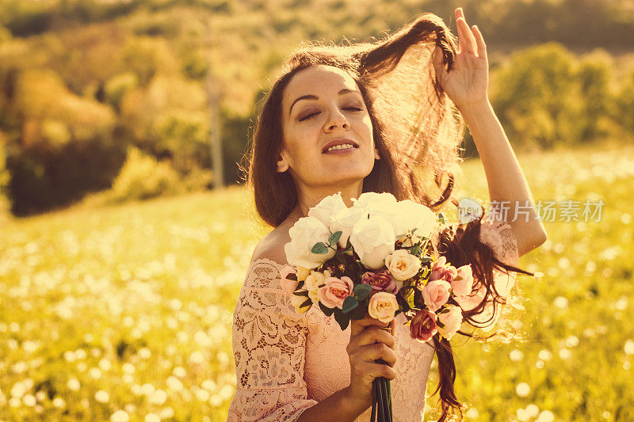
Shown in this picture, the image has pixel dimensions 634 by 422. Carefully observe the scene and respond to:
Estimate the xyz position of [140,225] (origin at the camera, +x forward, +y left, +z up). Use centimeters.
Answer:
(1338, 445, -36)

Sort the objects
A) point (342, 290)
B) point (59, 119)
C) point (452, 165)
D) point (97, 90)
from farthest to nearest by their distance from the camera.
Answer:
point (97, 90) > point (59, 119) > point (452, 165) > point (342, 290)

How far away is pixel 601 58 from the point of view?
5903 cm

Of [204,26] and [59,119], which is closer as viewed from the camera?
[204,26]

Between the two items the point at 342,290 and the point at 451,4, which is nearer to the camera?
the point at 342,290

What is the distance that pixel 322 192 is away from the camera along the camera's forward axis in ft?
7.95

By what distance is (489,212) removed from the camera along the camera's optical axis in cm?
259

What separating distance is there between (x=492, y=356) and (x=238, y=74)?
62337 millimetres

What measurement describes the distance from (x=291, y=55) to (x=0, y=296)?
593 centimetres

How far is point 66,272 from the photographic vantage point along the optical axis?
8.23m

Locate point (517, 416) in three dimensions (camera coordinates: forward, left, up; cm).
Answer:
(331, -125, -128)

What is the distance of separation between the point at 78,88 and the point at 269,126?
63.2 m

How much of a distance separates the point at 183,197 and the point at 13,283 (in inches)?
724

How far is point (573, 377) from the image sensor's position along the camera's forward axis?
3.74m

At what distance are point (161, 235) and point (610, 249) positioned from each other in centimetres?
859

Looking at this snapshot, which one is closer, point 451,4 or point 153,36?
point 451,4

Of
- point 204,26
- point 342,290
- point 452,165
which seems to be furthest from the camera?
point 204,26

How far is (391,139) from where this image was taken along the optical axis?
2834 mm

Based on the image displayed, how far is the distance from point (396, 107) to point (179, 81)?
60.0m

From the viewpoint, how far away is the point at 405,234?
62.6 inches

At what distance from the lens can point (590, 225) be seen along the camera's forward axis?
7648 millimetres

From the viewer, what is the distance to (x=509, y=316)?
183 inches

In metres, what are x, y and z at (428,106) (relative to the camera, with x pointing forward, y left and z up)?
(2.90, -0.61, 0.57)
